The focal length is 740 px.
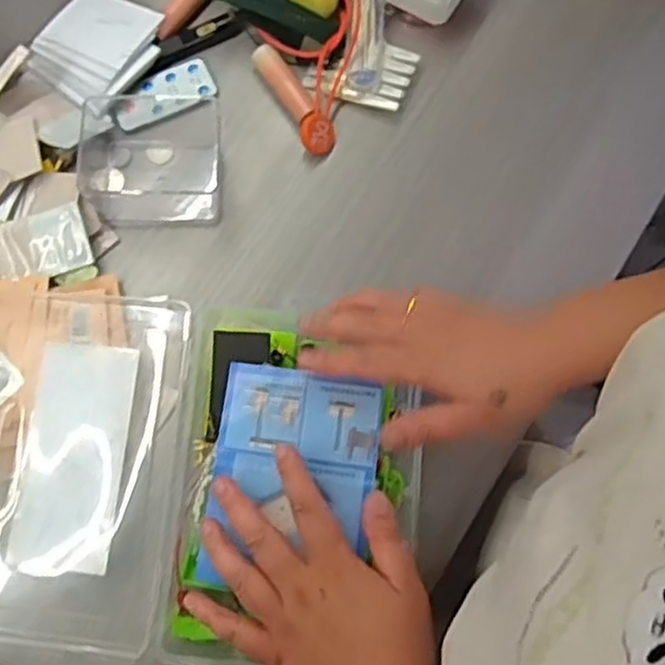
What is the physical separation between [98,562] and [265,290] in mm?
219

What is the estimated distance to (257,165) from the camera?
584mm

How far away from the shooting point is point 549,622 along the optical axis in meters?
0.31

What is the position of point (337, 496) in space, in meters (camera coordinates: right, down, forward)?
(0.000, 0.101, 0.473)

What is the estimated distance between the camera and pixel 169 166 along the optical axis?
1.918 ft

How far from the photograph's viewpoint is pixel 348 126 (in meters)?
0.60

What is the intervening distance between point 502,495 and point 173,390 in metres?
0.26

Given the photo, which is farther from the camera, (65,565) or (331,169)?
(331,169)

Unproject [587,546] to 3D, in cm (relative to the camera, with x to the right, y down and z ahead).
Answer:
(10.0, 8.4, 31.0)

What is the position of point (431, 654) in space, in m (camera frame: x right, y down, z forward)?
(0.050, 0.169, 0.411)

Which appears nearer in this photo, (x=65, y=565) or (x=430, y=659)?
(x=430, y=659)

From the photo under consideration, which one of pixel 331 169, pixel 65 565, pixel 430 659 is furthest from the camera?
pixel 331 169

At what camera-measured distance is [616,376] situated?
1.123ft

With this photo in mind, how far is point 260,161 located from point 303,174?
0.117ft

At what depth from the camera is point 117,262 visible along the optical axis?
1.844ft

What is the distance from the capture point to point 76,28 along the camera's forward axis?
0.59 metres

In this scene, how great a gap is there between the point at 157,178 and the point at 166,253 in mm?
63

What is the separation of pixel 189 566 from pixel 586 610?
0.903 ft

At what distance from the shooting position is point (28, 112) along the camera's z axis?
1.812 feet

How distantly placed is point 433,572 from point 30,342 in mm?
348

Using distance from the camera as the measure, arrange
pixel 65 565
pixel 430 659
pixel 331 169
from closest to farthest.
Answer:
1. pixel 430 659
2. pixel 65 565
3. pixel 331 169

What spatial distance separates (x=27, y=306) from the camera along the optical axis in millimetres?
530
